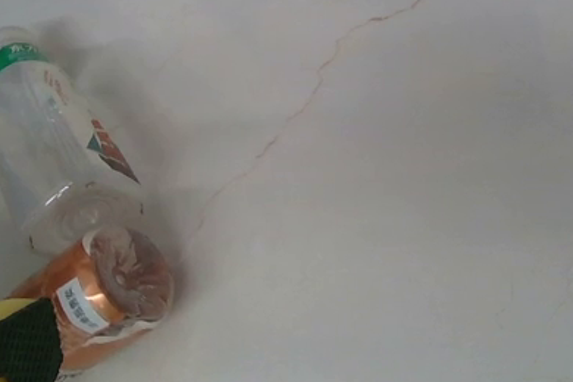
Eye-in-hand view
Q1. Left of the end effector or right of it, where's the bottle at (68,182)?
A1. Left.

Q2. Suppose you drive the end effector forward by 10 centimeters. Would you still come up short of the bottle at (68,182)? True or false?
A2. True.

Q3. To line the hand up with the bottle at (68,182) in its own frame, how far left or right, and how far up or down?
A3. 14.1 centimeters left, 8.9 centimeters down.

